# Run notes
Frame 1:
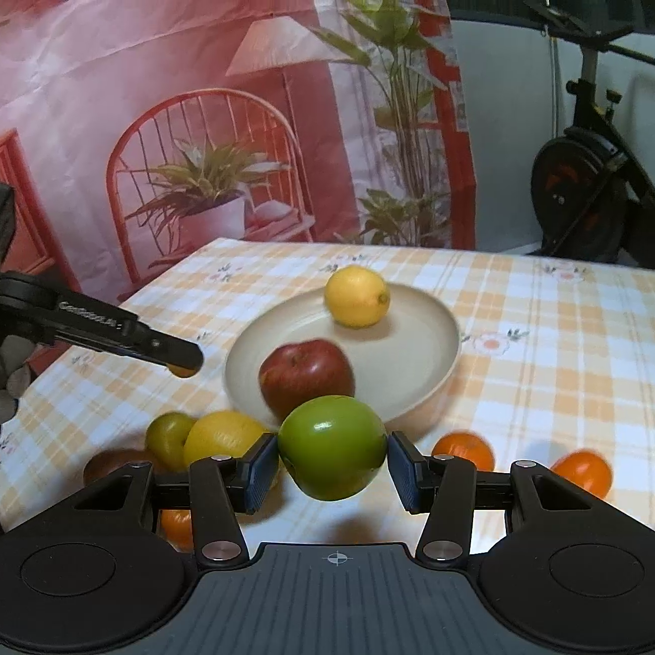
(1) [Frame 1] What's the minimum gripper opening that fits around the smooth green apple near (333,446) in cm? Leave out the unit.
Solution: 4.0
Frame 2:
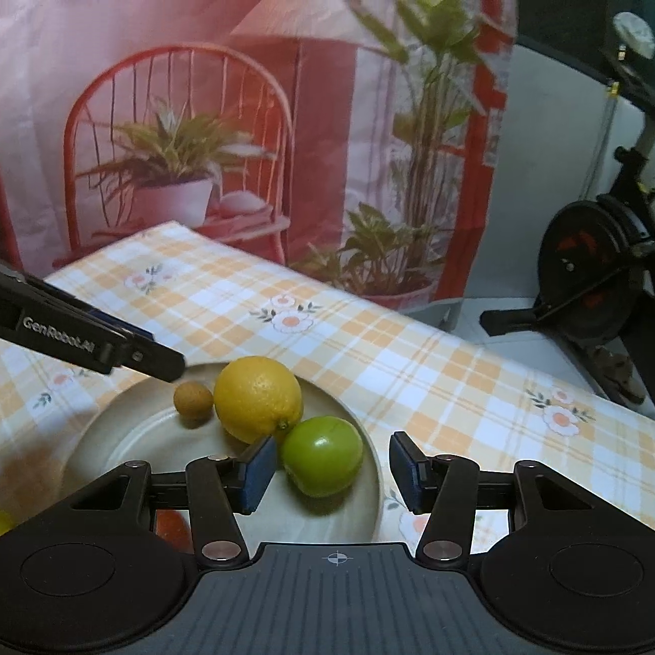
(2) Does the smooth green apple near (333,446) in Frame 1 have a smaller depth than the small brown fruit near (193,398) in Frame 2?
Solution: Yes
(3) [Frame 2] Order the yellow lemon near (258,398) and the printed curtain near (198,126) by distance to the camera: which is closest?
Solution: yellow lemon
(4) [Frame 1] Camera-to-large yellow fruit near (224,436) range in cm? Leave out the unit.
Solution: 21.1
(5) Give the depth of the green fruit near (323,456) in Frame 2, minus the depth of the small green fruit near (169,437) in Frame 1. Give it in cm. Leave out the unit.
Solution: -3.5
